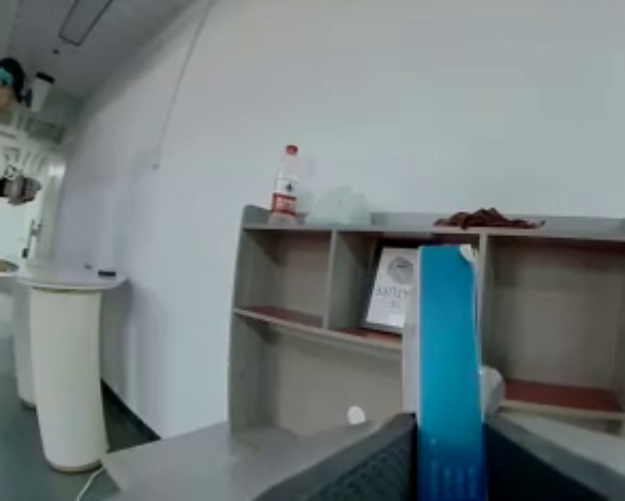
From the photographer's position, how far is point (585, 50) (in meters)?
0.482

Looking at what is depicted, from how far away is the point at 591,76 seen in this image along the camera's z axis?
47.1 centimetres

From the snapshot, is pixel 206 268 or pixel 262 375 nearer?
pixel 262 375

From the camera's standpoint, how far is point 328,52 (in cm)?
101.0

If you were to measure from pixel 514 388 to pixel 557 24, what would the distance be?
848mm

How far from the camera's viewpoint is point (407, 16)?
0.826 meters

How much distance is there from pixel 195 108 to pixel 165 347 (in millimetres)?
1086

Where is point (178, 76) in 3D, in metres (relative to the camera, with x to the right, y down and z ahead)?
(-0.818, -0.974, 1.825)

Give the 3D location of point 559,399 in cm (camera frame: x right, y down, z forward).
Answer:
(38.5, 25.5, 39.1)

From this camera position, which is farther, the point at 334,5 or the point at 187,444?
the point at 334,5

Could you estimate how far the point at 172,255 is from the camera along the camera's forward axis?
1.469m

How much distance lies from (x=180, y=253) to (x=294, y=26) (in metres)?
1.005

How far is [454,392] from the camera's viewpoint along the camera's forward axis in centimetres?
8.8

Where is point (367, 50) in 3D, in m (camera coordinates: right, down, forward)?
(0.128, -0.609, 0.900)

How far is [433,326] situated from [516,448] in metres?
0.046

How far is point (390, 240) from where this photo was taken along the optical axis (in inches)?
28.92

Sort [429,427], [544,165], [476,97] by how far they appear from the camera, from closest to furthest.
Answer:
[429,427] → [544,165] → [476,97]

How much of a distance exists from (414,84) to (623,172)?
56.1 centimetres

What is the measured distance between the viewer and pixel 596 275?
43.3 cm

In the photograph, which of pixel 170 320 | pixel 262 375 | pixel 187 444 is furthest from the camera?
pixel 170 320

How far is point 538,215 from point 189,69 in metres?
1.901

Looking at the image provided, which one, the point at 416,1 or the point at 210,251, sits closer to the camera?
the point at 416,1

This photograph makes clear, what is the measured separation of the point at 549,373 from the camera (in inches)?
18.59
